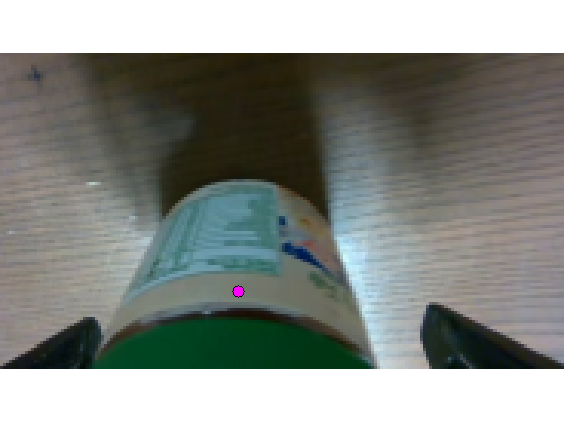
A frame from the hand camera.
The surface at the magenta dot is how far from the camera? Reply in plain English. It's roughly 6.1 centimeters from the lens.
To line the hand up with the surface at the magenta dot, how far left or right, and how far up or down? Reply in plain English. Needs 0.3 centimeters left and 3.4 centimeters up to point at the surface at the magenta dot.
